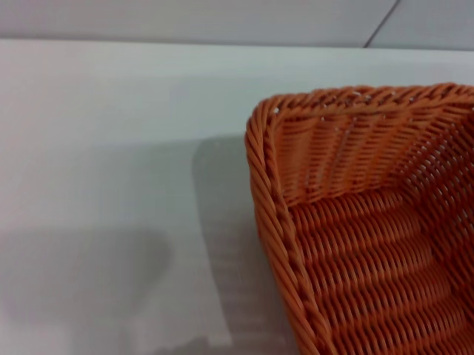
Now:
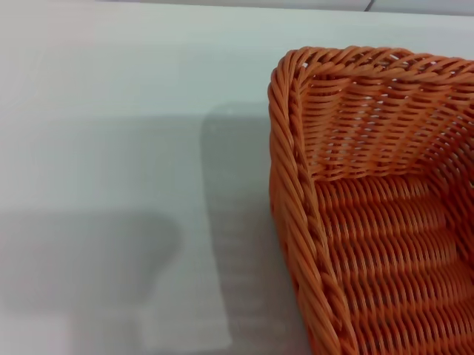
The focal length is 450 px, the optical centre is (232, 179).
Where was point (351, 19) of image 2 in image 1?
[349, 55]
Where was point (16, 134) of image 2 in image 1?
[42, 163]
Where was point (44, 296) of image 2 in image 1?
[66, 313]
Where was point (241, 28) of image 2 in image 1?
[247, 64]
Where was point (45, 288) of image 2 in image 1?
[67, 305]
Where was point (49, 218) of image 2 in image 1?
[72, 241]
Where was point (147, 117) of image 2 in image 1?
[160, 147]
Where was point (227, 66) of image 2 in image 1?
[233, 99]
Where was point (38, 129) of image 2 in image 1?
[62, 159]
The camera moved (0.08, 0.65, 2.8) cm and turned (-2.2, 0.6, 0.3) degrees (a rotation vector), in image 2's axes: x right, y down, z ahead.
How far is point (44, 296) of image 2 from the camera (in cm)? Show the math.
In image 1: (66, 313)
Lens distortion: small
Corrected for the turn = (66, 313) rotated by (2.2, -0.6, -0.3) degrees = (63, 296)
Parallax in x = 63 - 44 = 19 px
Pixels from centre = 63 - 232 = -169 px
Depth = (focal length * move right - pixels from centre * move ahead) / parallax = (450 * 0.08 - (-169) * 2.8) / 19 = (36 - (-473.2)) / 19 = 509.2 / 19 = 26.8 cm
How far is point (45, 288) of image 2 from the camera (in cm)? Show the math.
In image 1: (67, 305)
Lens distortion: small
Corrected for the turn = (67, 305) rotated by (2.2, -0.6, -0.3) degrees = (64, 288)
Parallax in x = 64 - 45 = 19 px
Pixels from centre = 64 - 232 = -168 px
Depth = (focal length * move right - pixels from centre * move ahead) / parallax = (450 * 0.08 - (-168) * 2.8) / 19 = (36 - (-470.4)) / 19 = 506.4 / 19 = 26.7 cm
